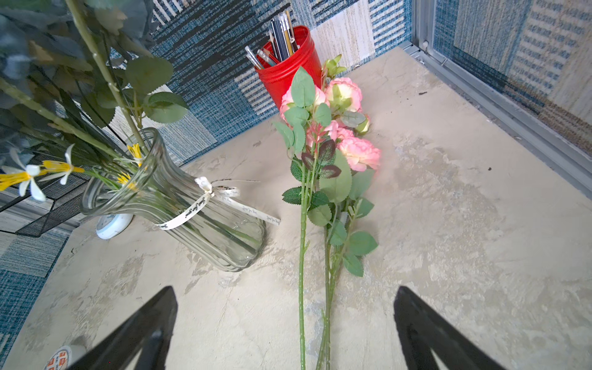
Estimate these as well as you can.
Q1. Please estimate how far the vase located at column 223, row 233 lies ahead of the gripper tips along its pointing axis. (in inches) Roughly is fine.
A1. 7

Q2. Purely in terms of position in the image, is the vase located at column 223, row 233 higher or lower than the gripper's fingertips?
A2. Higher.

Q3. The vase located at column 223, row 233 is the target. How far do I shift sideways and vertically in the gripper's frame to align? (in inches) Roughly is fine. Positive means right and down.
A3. -4, 4

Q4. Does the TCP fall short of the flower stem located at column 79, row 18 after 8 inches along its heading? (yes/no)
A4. No.

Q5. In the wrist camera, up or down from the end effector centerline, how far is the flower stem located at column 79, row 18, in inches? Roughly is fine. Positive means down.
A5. -5

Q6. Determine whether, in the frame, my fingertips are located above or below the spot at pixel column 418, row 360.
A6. Above.

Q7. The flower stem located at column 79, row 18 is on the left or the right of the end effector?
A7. left

